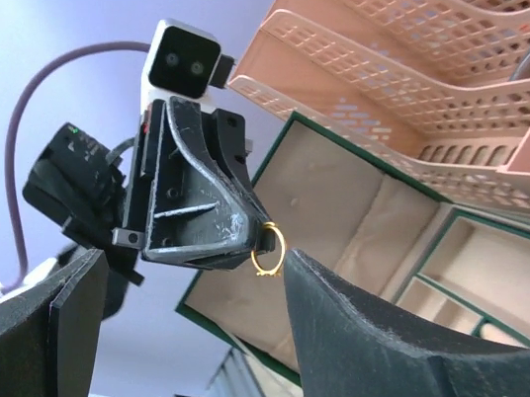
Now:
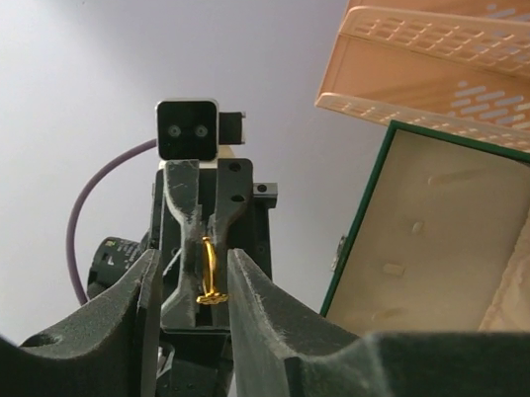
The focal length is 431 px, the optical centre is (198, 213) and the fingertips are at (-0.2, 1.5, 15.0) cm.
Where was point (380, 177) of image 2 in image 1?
[273, 156]
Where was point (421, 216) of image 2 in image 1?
[298, 194]
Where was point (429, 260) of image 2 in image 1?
[297, 230]
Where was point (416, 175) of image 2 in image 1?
[301, 161]
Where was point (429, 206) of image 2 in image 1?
[305, 187]
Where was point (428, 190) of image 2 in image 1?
[306, 174]
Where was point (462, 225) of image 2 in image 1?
[325, 207]
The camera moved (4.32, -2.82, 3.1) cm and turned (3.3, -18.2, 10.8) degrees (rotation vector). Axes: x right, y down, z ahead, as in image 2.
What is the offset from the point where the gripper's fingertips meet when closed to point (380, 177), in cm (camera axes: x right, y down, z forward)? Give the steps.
Match in image 1: (273, 156)
Lens distortion: small
Corrected for the turn = (273, 156) rotated by (-3.3, 18.2, -10.8) degrees = (414, 148)
Shift in x = 414 − 380 = 34 px
Pixels from centre = 414 − 198 = 216 px
Depth = (focal length × move right − pixels from centre × move ahead) / shift = (431 × 4.32 − 216 × 3.1) / 34 = (1861.92 − 669.6) / 34 = 1192.32 / 34 = 35.1 cm
Right of the camera = (x − centre x) × depth / focal length = (380 − 198) × 35.1 / 431 = 14.8 cm
Down from the camera = (y − centre y) × depth / focal length = (177 − 213) × 35.1 / 431 = -2.9 cm
Offset = (right, down, depth) − fingertips = (14.8, -2.9, 35.1) − (-0.2, 1.5, 15.0) = (15.0, -4.4, 20.1) cm
Would closing now pinch that exact spot? no
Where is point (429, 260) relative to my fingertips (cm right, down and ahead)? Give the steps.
Match in image 1: (297, 230)
Lens distortion: small
Corrected for the turn = (297, 230) rotated by (-3.3, 18.2, -10.8) degrees = (462, 223)
Shift in y = 223 − 260 = -37 px
Pixels from centre = 223 − 213 = 10 px
Depth = (focal length × move down − pixels from centre × move ahead) / shift = (431 × (-2.82) − 10 × 3.1) / (-37) = (-1215.42 − 31) / (-37) = -1246.42 / (-37) = 33.7 cm
Right of the camera ≈ 18.2 cm
Down from the camera ≈ 3.7 cm
Offset = (right, down, depth) − fingertips = (18.2, 3.7, 33.7) − (-0.2, 1.5, 15.0) = (18.4, 2.2, 18.7) cm
Would closing now pinch that exact spot? no
